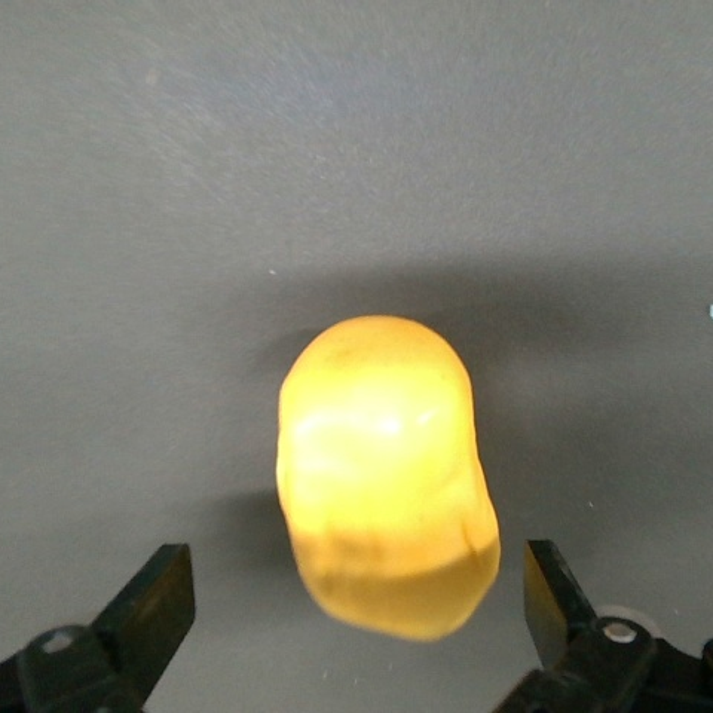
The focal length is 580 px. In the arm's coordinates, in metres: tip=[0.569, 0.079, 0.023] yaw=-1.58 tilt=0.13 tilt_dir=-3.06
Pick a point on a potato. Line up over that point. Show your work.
Potato: at (385, 476)
Spot straight below the gripper: (360, 580)
Error right in the picture ~ 0.009 m
Error up in the picture ~ 0.040 m
Picture right, in the arm's axes = (cos(yaw), sin(yaw)) = (cos(-1.58), sin(-1.58)) = (-0.009, -1.000)
Picture up, in the arm's axes = (-sin(yaw), cos(yaw)) = (1.000, -0.009)
Move = error right * picture right + error up * picture up = 0.009 * (-0.009, -1.000) + 0.040 * (1.000, -0.009) = (0.040, -0.009) m
New position = tip + move = (0.569, 0.079) + (0.040, -0.009) = (0.609, 0.070) m
Length of the move = sqrt(0.040**2 + (-0.009)**2) = 0.041 m
Already lined up (within 0.02 m)? 0.041 >= 0.02, so no
